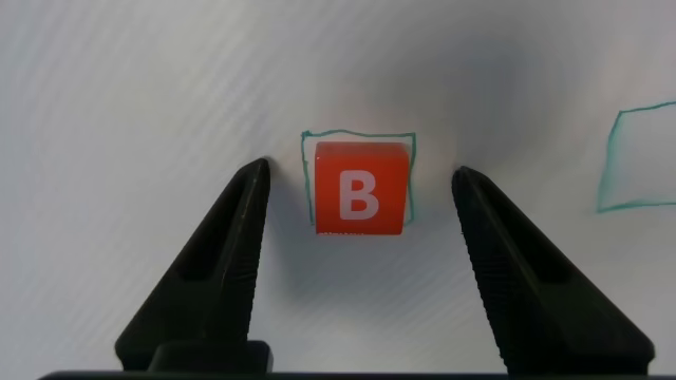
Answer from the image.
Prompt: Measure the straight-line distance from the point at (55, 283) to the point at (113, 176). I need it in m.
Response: 0.060

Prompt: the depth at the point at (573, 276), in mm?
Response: 78

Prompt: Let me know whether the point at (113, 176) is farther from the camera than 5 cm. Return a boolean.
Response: True

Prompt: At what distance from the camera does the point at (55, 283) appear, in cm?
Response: 14.1

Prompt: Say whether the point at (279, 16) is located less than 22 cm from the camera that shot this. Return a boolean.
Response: True

